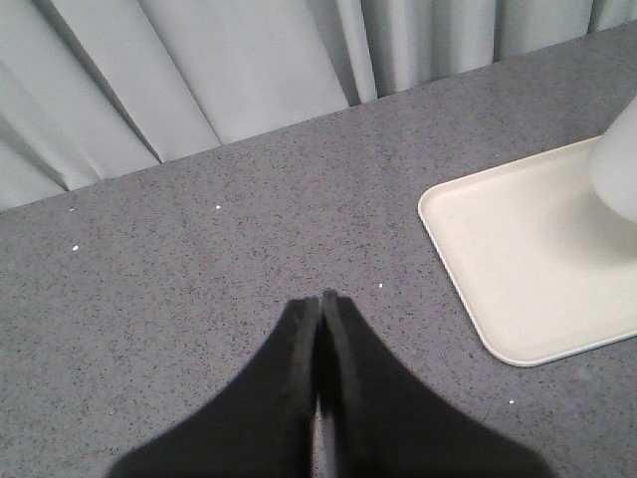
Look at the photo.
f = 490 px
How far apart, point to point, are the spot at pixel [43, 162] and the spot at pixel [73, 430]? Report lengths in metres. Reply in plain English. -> Measured in 3D, the distance from the spot at pixel [43, 162] to the spot at pixel [73, 430] is 0.380 metres.
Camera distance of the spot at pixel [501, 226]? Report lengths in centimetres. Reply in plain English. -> The spot at pixel [501, 226] appears at a camera distance of 50.4 centimetres.
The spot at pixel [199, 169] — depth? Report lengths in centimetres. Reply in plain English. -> The distance between the lens and the spot at pixel [199, 169] is 67.0 centimetres.
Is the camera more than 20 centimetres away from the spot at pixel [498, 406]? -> yep
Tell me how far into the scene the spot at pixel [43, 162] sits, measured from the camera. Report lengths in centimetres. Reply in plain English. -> The estimated depth of the spot at pixel [43, 162] from the camera is 67.6 centimetres.
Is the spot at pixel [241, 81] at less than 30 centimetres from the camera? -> nope
